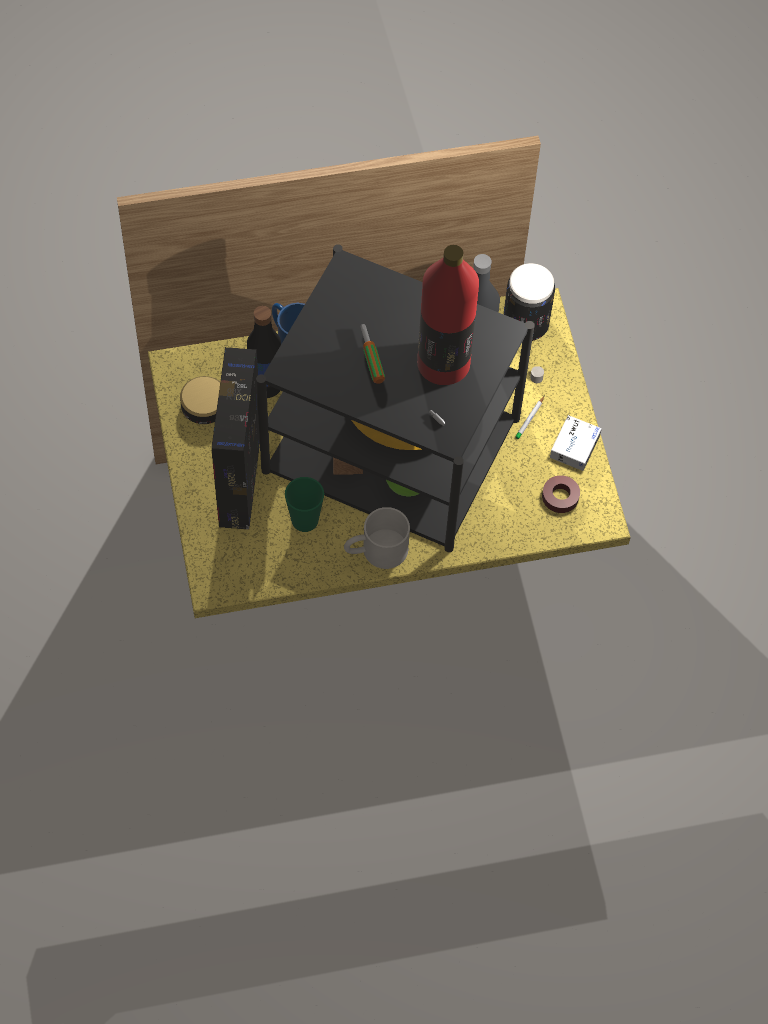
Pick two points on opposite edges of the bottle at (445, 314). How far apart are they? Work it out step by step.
True size ≈ 8.7 cm
Edges: (420, 313), (475, 316)
Apparent size = sqrt((475 - 420)^2 + (316 - 313)^2) = 55 px
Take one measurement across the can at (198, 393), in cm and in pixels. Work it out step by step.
True size ≈ 8.7 cm
Edges: (195, 422), (201, 376)
Apparent size = sqrt((201 - 195)^2 + (422 - 376)^2) = 46 px
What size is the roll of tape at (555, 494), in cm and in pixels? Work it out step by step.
True size ≈ 6.5 cm
Edges: (542, 494), (579, 494)
Apparent size = 579 - 542 = 37 px
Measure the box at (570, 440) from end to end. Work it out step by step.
True size ≈ 6.6 cm
Edges: (558, 435), (592, 450)
Apparent size = sqrt((592 - 558)^2 + (450 - 435)^2) = 37 px
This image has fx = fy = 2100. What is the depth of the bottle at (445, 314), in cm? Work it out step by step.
Distance = focal length * true size / apparent size = 2100 * 8.7 / 55 = 332.2 cm
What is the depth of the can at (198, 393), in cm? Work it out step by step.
Distance = focal length * true size / apparent size = 2100 * 8.7 / 46 = 397.2 cm
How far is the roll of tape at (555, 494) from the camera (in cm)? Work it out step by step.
Distance = focal length * true size / apparent size = 2100 * 6.5 / 37 = 368.9 cm
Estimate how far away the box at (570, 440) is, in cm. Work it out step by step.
Distance = focal length * true size / apparent size = 2100 * 6.6 / 37 = 374.6 cm
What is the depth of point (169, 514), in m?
4.606
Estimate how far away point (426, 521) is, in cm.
367.2
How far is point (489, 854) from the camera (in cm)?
425.3
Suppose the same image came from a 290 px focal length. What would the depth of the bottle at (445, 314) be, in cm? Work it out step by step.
Distance = focal length * true size / apparent size = 290 * 8.7 / 55 = 45.9 cm
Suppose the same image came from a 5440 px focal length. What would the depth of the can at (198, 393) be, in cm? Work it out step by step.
Distance = focal length * true size / apparent size = 5440 * 8.7 / 46 = 1028.9 cm
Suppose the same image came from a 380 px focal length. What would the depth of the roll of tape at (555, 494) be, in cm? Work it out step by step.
Distance = focal length * true size / apparent size = 380 * 6.5 / 37 = 66.8 cm
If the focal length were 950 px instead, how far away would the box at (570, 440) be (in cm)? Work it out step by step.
Distance = focal length * true size / apparent size = 950 * 6.6 / 37 = 169.5 cm
